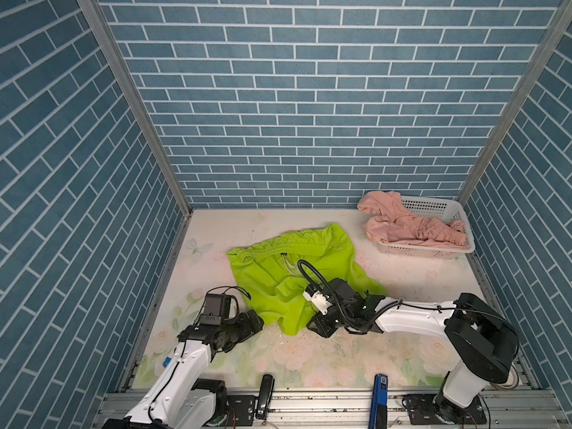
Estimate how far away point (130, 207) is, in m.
0.895
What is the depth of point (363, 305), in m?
0.678
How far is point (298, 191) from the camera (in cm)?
121.6
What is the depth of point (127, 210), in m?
0.883
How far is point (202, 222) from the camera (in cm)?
121.4
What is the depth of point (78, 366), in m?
0.686
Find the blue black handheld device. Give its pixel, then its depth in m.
(378, 416), 0.722 m
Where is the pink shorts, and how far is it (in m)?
(386, 219), 1.102 m
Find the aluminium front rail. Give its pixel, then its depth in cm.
(324, 409), 76.8 cm
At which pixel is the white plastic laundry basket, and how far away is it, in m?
(450, 210), 1.149 m
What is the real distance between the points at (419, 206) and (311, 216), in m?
0.452
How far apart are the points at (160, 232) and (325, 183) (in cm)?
67.4
